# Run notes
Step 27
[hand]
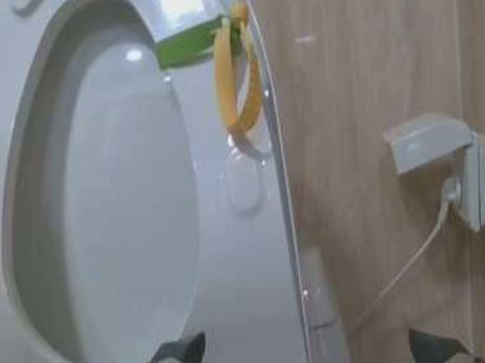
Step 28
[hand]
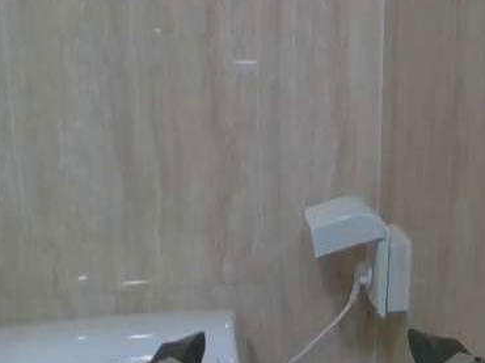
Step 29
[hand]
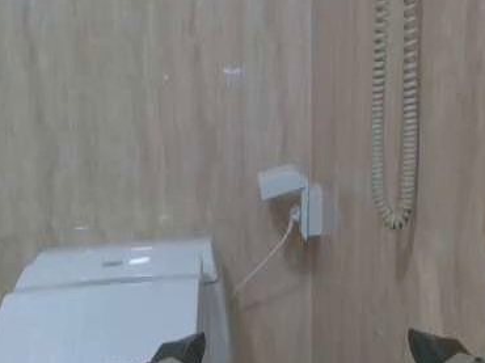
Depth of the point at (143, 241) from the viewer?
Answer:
1199 mm
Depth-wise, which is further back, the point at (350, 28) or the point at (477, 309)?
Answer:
The point at (350, 28)
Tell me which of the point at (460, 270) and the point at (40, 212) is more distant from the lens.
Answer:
The point at (40, 212)
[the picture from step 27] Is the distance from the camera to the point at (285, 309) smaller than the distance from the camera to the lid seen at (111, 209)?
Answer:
Yep
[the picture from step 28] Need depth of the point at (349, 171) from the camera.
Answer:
762 mm
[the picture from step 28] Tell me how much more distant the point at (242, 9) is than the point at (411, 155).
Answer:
98 mm
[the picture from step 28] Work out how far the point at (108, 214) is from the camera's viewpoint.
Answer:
766 mm
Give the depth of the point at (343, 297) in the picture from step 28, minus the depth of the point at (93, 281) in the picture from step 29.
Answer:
-125 mm
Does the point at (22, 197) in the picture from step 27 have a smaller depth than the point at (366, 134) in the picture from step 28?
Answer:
Yep
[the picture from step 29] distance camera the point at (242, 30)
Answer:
1144 mm
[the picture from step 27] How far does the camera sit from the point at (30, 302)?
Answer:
463 mm
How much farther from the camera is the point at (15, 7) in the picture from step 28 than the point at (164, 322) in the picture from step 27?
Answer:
236 mm
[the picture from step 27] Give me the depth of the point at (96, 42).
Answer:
493 mm
